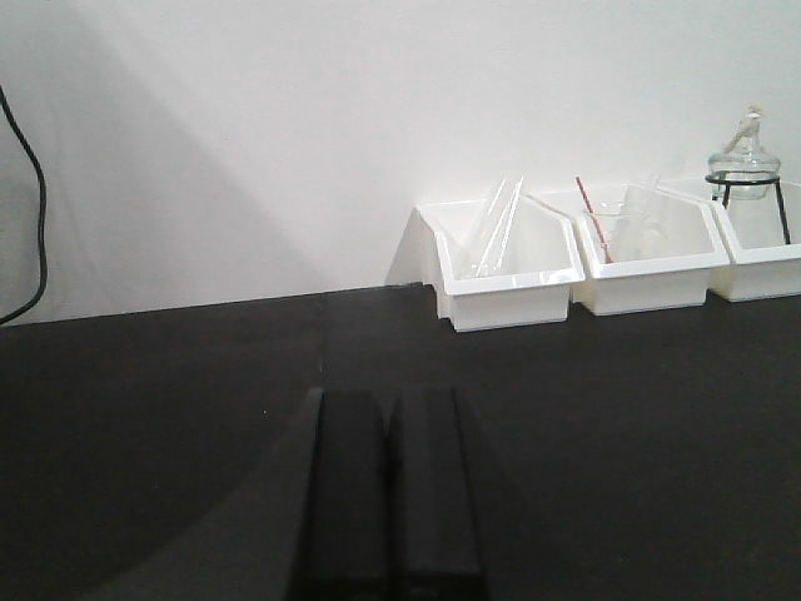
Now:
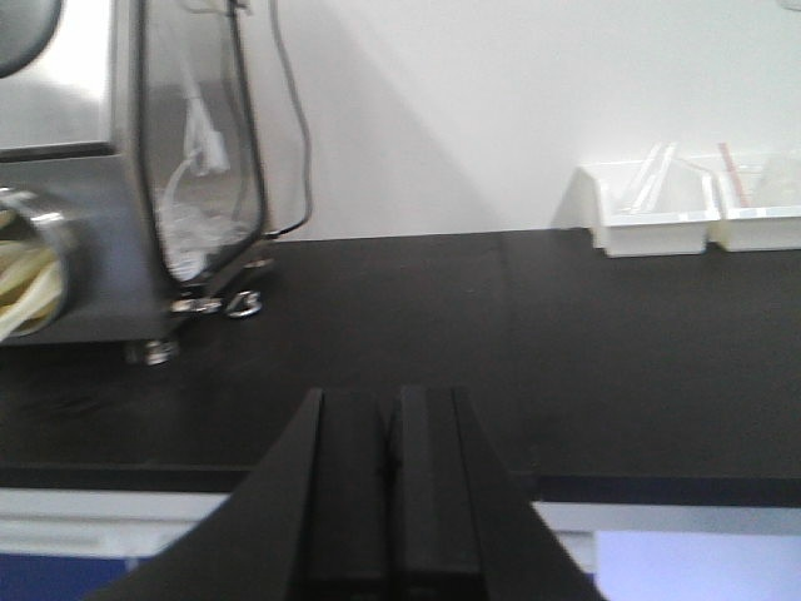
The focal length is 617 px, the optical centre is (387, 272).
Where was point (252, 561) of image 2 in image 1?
on the gripper
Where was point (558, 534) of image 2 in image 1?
out of view
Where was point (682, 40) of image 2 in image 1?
[524, 53]
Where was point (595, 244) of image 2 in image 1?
[439, 312]
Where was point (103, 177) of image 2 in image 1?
out of view
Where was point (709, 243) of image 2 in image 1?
[572, 305]
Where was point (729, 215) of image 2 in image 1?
[594, 274]
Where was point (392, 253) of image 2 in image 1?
[171, 338]
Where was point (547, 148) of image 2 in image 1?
[374, 186]
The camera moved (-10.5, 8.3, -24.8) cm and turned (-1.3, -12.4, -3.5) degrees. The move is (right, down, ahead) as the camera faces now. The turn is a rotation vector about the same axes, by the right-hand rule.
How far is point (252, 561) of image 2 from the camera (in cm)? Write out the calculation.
In image 1: it moves with the camera, so can't triangulate
Depth: about 7.0 cm
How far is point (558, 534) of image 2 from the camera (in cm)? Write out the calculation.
In image 1: out of view, so can't triangulate
Depth: about 45.5 cm
